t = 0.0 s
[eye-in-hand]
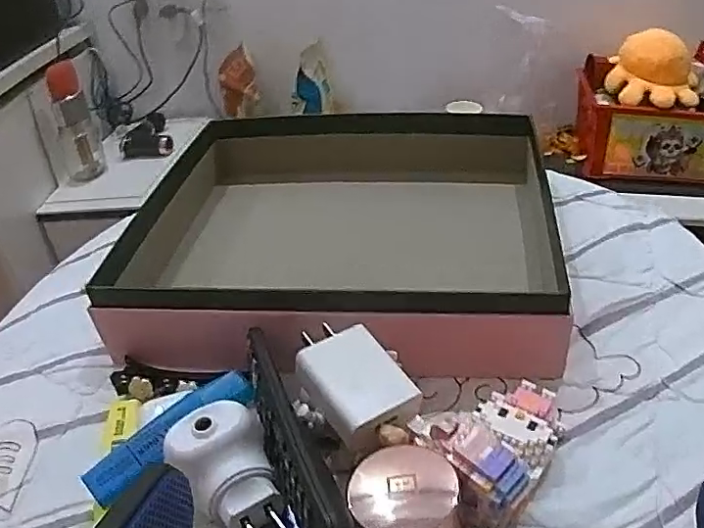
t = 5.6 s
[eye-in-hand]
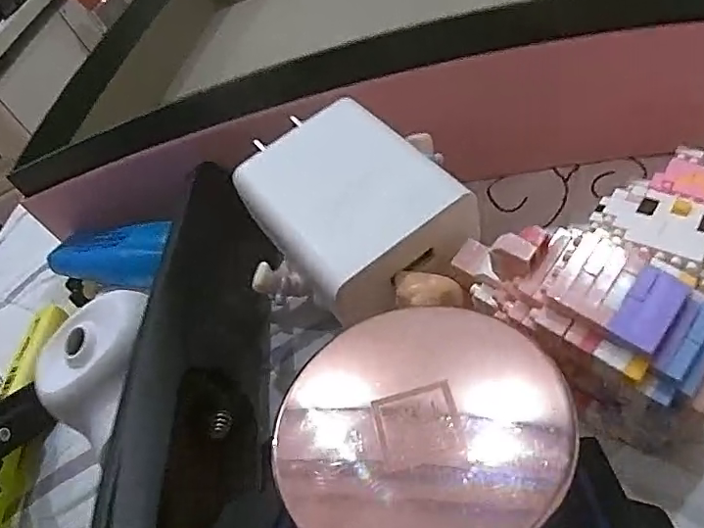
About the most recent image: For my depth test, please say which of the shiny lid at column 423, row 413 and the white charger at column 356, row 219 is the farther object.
The white charger is the more distant one.

